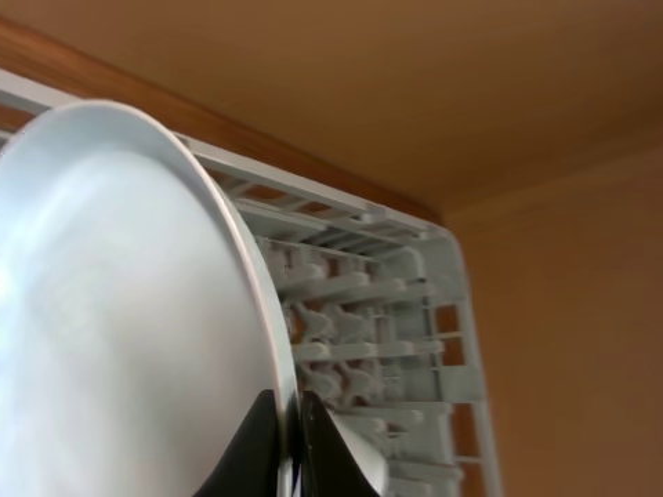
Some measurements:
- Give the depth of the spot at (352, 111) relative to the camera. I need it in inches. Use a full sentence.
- Measured from the camera, the spot at (352, 111) is 16.5 inches away.
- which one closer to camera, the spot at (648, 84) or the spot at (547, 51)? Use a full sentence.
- Between the spot at (648, 84) and the spot at (547, 51), the one closer to the camera is the spot at (547, 51).
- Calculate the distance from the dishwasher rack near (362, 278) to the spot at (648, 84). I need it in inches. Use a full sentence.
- Taking depth into account, the dishwasher rack near (362, 278) and the spot at (648, 84) are 12.7 inches apart.
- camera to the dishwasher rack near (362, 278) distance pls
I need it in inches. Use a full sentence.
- Along the camera's viewing axis, the dishwasher rack near (362, 278) is 17.4 inches out.
